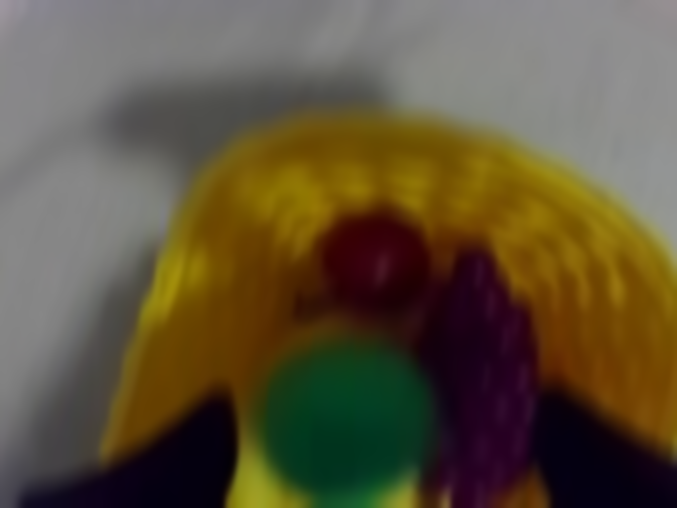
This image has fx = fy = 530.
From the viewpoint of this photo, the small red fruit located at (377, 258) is 23.2 centimeters away.
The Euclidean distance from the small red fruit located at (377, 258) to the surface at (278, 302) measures 5.3 centimeters.
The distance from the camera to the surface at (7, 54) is 30.7 centimeters.
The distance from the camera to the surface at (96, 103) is 29.9 centimeters.
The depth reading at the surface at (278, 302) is 24.7 centimeters.
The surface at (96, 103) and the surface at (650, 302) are 32.2 centimeters apart.
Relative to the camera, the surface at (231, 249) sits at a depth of 20.9 centimeters.
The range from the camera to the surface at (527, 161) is 17.8 centimeters.
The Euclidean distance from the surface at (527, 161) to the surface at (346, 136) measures 6.6 centimeters.
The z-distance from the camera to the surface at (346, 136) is 18.6 centimeters.
